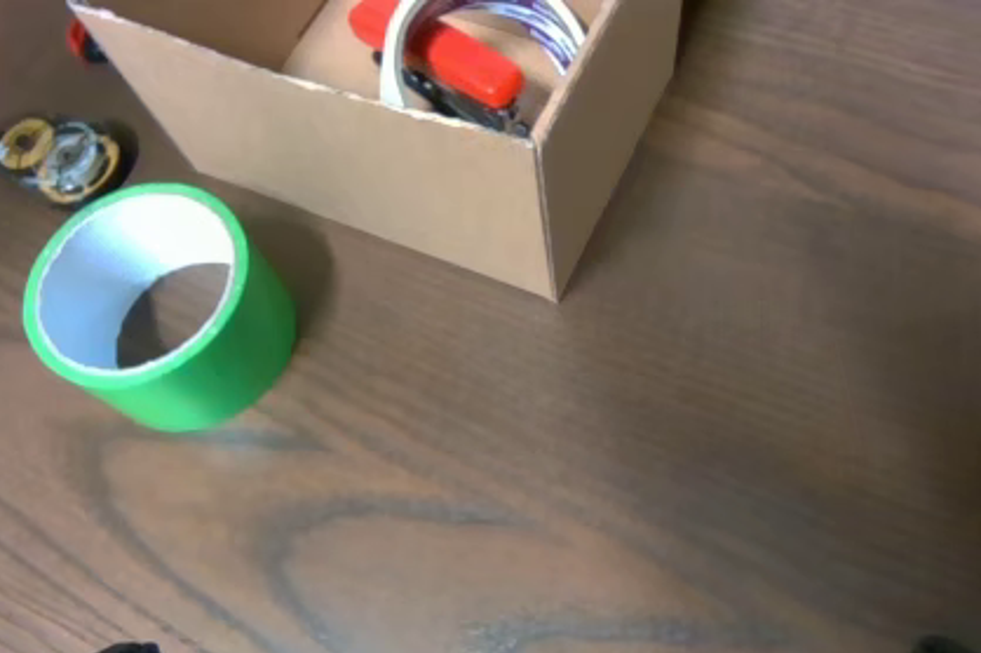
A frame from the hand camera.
Prompt: Measured side to side, is the green tape roll larger than 20cm?
Response: No.

Prompt: The red box cutter is how far from the camera, in centimeters? Just the number.
Response: 31.7

Prompt: If you measured straight from the green tape roll at (x=156, y=231) to the red box cutter at (x=470, y=66) with a ruler, what would you get, in centimeters? Just the number.
Response: 14.9

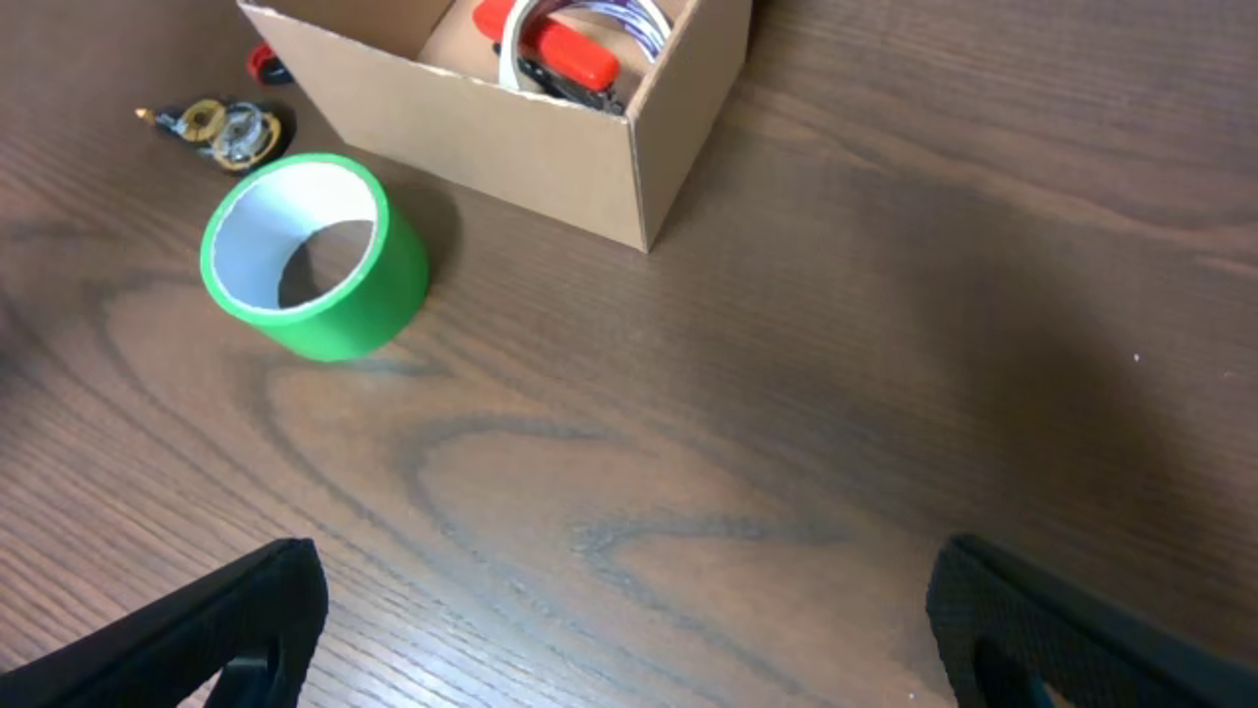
Prompt: The green tape roll is how far from the camera, in centimeters? Just the number.
Response: 31.8

Prompt: If you measured straight from the red box cutter at (x=574, y=56) to the green tape roll at (x=307, y=193) with a ruler, what would you get, in centimeters? Just the number.
Response: 15.0

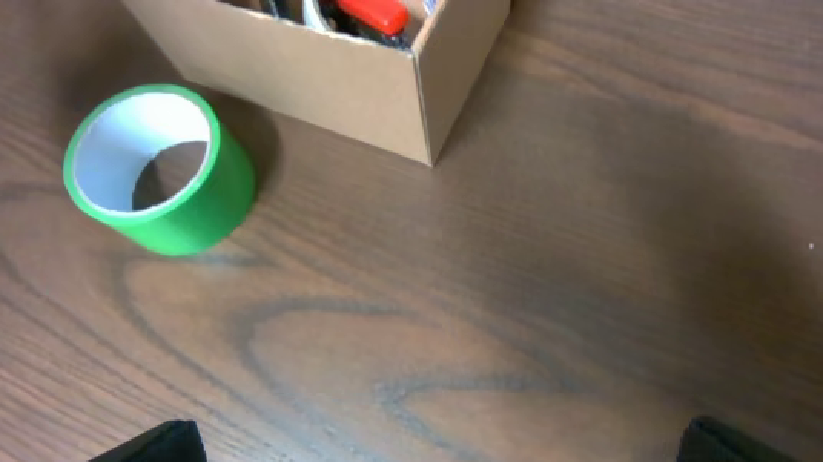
Prompt: The green tape roll is how far from the camera, in centimeters? Just the number.
Response: 30.2

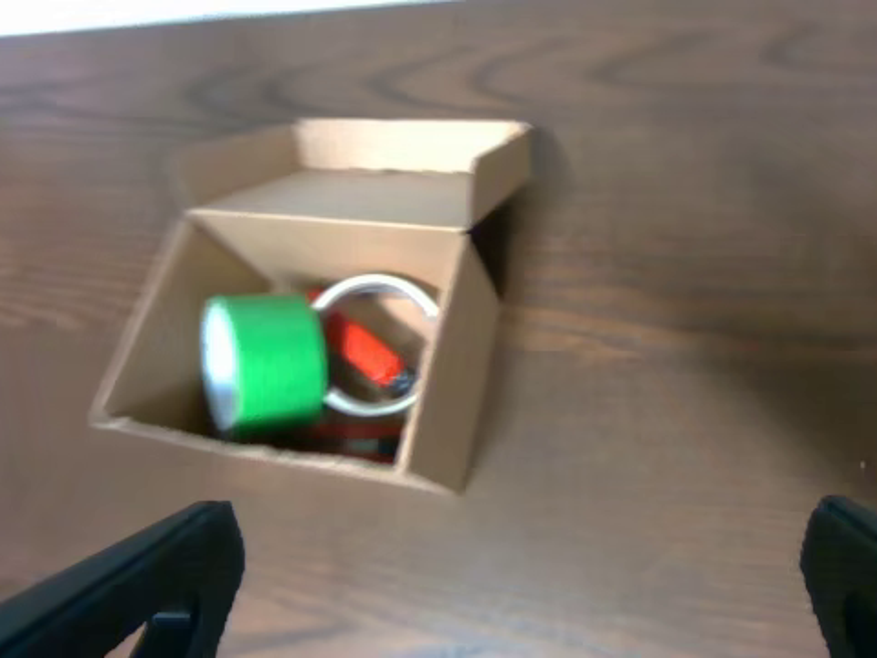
Prompt: The green tape roll is how far from the camera, in centimeters? Just the number.
Response: 32.9

